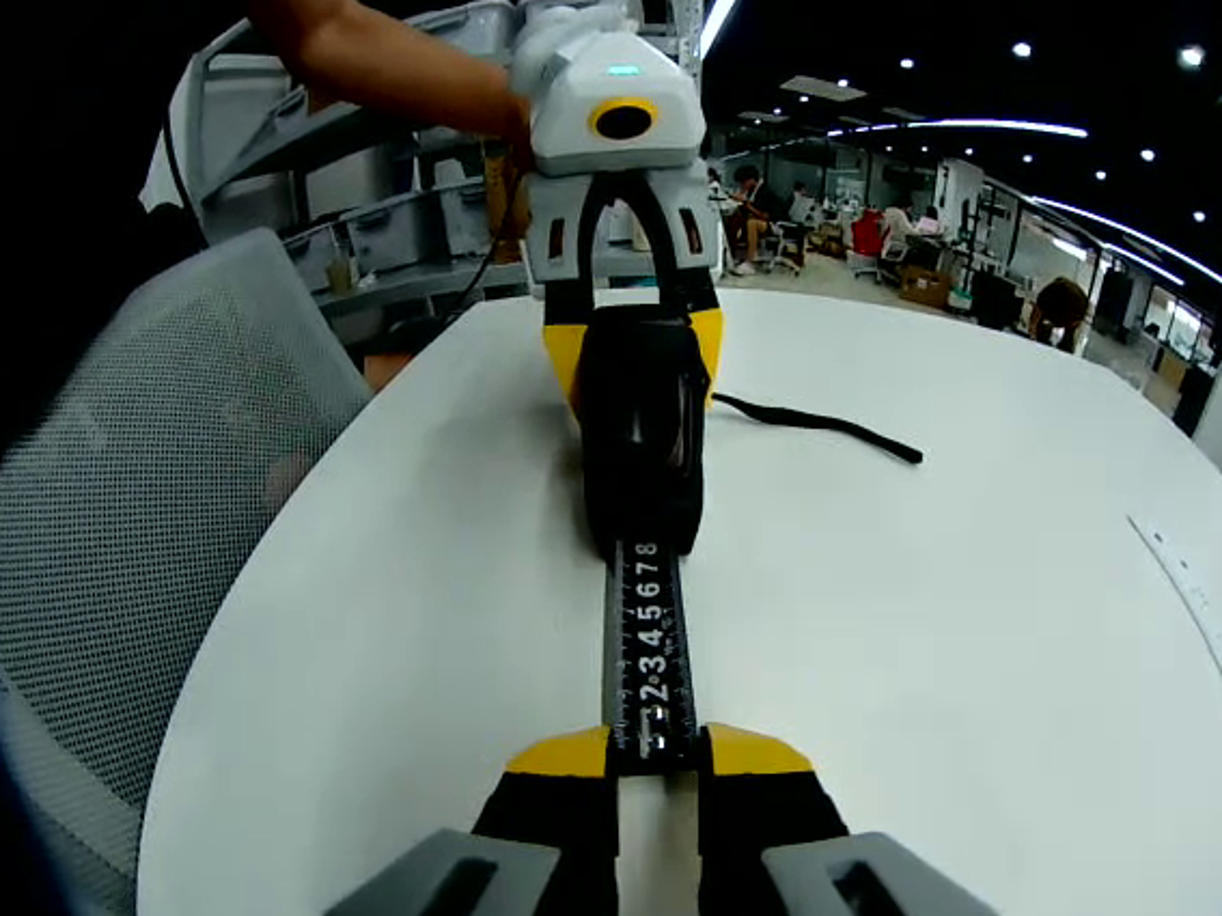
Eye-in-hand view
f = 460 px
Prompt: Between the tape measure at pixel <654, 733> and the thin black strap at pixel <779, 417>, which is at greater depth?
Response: The thin black strap

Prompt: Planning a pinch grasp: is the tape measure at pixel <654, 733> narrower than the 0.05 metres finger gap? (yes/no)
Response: Yes

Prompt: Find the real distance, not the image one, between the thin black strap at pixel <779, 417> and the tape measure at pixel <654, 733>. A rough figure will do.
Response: About 0.20 metres

